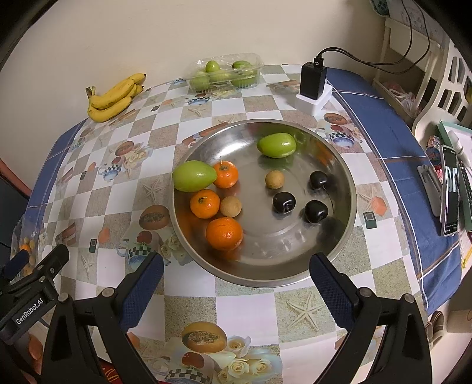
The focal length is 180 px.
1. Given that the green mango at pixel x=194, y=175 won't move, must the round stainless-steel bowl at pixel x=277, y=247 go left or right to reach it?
left
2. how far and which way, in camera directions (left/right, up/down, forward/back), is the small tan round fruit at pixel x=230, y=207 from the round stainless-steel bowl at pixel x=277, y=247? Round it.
2 inches to the left, then 2 inches up, then 0 inches forward
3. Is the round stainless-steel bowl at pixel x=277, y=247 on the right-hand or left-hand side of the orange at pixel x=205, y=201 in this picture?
right
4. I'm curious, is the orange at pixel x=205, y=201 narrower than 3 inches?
yes
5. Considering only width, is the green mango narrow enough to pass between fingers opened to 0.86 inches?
no
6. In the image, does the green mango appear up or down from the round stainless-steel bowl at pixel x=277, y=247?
up
